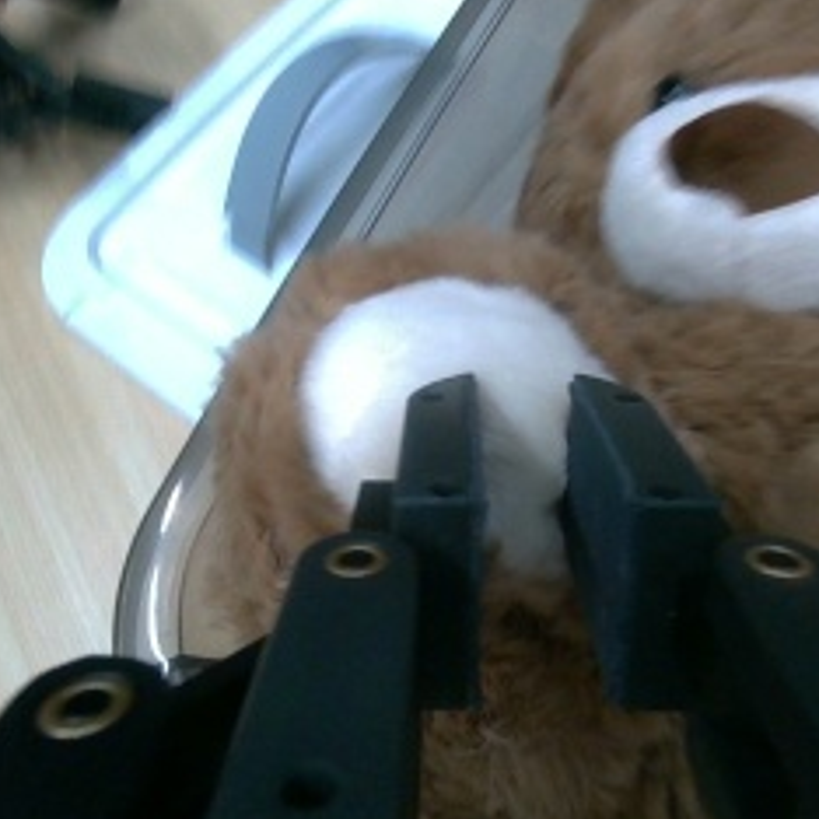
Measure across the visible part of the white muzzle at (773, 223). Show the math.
Physical size ≈ 4.6 cm
Endpoints: (773, 82), (773, 309)
Size in the image = 309 - 82 = 227 px
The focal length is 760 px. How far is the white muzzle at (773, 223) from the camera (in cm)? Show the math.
Distance from the camera = focal length × physical size / size in the image = 760 × 4.6 / 227 = 15.4 cm
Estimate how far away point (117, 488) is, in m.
0.267
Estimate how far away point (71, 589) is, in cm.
25.3
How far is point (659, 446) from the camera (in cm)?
8.7
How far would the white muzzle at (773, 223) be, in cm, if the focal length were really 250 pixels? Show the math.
Distance from the camera = focal length × physical size / size in the image = 250 × 4.6 / 227 = 5.1 cm
